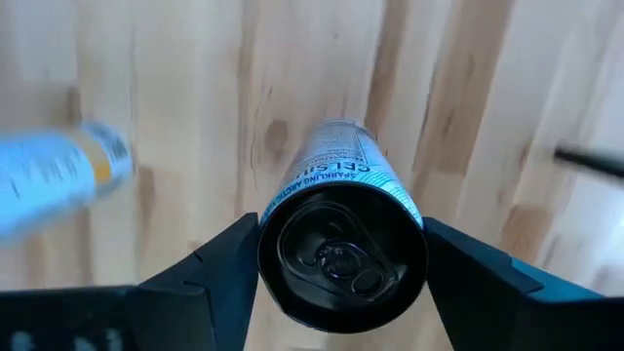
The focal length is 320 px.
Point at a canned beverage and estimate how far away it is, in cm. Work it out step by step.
Position in the image: (343, 245)
Edges: (265, 280), (405, 191)
Size in the image = √((405 - 265)² + (280 - 191)²) = 166 px
True size ≈ 5.2 cm
Distance = focal length · true size / size in the image = 320 · 5.2 / 166 = 10.0 cm
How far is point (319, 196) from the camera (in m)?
0.095
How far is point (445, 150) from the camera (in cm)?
24.4
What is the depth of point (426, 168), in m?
0.248
